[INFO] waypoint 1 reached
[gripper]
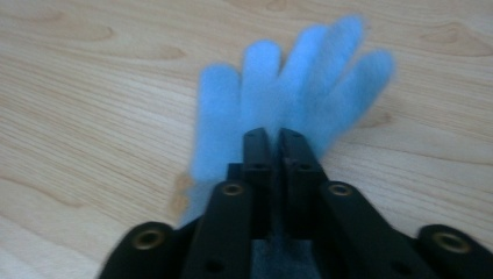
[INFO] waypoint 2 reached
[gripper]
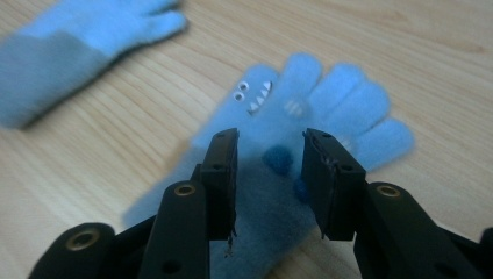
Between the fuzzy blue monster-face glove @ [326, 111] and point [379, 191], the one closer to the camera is point [379, 191].
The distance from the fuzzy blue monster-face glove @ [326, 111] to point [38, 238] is 5.9 inches.
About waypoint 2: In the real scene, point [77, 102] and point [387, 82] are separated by 6.9 inches, point to point.
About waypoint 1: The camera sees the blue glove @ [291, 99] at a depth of 4.4 inches.
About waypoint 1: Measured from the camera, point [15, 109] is 5.4 inches away.
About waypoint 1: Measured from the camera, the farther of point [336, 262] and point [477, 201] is point [477, 201].
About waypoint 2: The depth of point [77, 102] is 5.6 inches.
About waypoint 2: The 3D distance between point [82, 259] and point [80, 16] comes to 6.2 inches.
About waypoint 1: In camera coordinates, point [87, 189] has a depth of 4.6 inches.
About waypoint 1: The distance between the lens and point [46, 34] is 6.3 inches.
